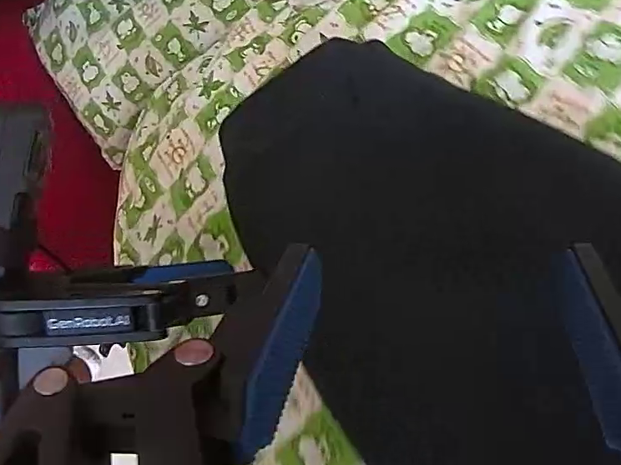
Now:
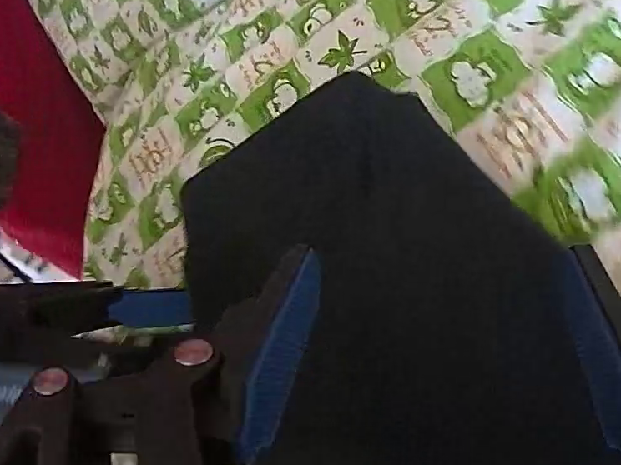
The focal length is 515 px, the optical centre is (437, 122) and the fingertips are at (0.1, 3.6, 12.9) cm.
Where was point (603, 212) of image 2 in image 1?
[521, 94]
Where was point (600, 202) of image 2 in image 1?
[517, 88]
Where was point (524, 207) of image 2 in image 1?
[469, 95]
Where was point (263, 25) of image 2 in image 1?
[257, 44]
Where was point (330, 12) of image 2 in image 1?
[310, 24]
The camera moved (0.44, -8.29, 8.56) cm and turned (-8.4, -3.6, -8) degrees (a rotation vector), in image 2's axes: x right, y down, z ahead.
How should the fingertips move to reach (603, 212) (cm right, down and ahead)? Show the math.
Match in image 1: (521, 94)
Lens distortion: small
With the camera's turn undone = (521, 94) rotated by (8.4, 3.6, 8) degrees = (565, 31)
Shift in y = 31 − 212 = -181 px
Pixels from centre = 31 − 122 = -91 px
Depth = (focal length × move down − pixels from centre × move ahead) ÷ shift = (515 × (-8.29) − (-91) × 8.56) ÷ (-181) = (-4269.35 − (-778.96)) ÷ (-181) = -3490.39 ÷ (-181) = 19.3 cm
Right of the camera ≈ 6.5 cm
Down from the camera ≈ 3.6 cm
Offset = (right, down, depth) − fingertips = (6.5, 3.6, 19.3) − (0.1, 3.6, 12.9) = (6.4, 0.0, 6.4) cm
Between the fingers? no
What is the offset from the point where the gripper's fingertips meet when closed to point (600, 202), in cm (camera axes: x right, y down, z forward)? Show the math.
Match in image 1: (517, 88)
Lens distortion: small
With the camera's turn undone = (517, 88) rotated by (8.4, 3.6, 8) degrees = (562, 24)
Shift in y = 24 − 202 = -178 px
Pixels from centre = 24 − 122 = -98 px
Depth = (focal length × move down − pixels from centre × move ahead) ÷ shift = (515 × (-8.29) − (-98) × 8.56) ÷ (-178) = (-4269.35 − (-838.88)) ÷ (-178) = -3430.47 ÷ (-178) = 19.3 cm
Right of the camera ≈ 6.4 cm
Down from the camera ≈ 3.2 cm
Offset = (right, down, depth) − fingertips = (6.4, 3.2, 19.3) − (0.1, 3.6, 12.9) = (6.3, -0.4, 6.4) cm
Between the fingers? no
